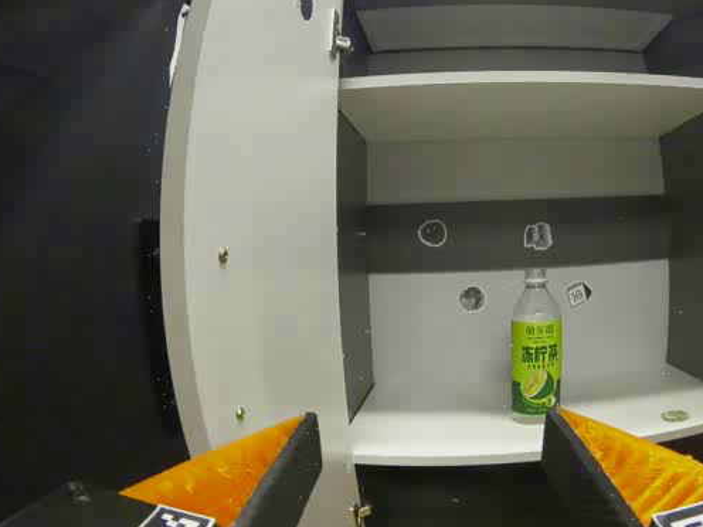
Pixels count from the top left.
Q: What is the depth value of the point at (408, 427)?
A: roughly 52.6 centimetres
Q: How far does the camera sit from the point at (442, 526)?
A: roughly 61.8 centimetres
Q: the camera and the point at (277, 394) more than 20 centimetres apart? (Y/N)
A: Y
